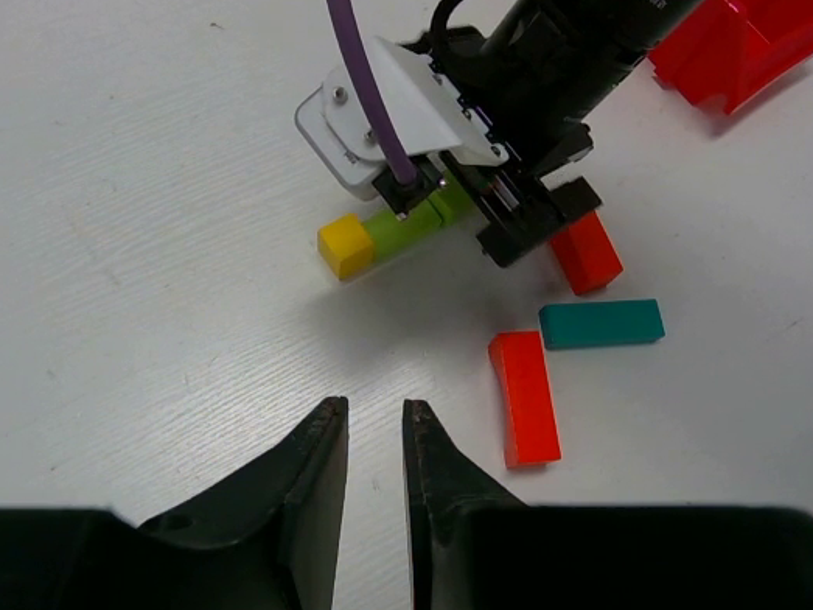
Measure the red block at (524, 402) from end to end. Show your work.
Actual span ≈ 7.6 cm
Edge pixels: (513, 331), (534, 464)
Span in the image = √((534 - 513)² + (464 - 331)²) = 135 px
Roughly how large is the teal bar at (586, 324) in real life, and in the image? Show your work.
Actual span ≈ 7.8 cm
Edge pixels: (542, 328), (661, 319)
Span in the image = √((661 - 542)² + (328 - 319)²) = 119 px
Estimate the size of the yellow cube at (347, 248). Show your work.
Actual span ≈ 3.5 cm
Edge pixels: (330, 222), (362, 270)
Span in the image = √((362 - 330)² + (270 - 222)²) = 58 px
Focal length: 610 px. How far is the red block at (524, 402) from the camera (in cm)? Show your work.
Distance from the camera = focal length × actual span / span in the image = 610 × 7.6 / 135 = 34.3 cm
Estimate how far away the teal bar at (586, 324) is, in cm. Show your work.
Distance from the camera = focal length × actual span / span in the image = 610 × 7.8 / 119 = 40.0 cm
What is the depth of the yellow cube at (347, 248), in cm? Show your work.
Distance from the camera = focal length × actual span / span in the image = 610 × 3.5 / 58 = 36.8 cm
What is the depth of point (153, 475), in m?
0.328
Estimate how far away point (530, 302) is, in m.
0.389
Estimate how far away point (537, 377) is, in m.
0.348
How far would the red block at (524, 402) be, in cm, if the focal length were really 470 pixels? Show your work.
Distance from the camera = focal length × actual span / span in the image = 470 × 7.6 / 135 = 26.5 cm
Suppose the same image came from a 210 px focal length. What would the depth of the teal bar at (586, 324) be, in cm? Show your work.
Distance from the camera = focal length × actual span / span in the image = 210 × 7.8 / 119 = 13.8 cm
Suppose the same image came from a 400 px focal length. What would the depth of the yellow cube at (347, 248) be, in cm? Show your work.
Distance from the camera = focal length × actual span / span in the image = 400 × 3.5 / 58 = 24.1 cm
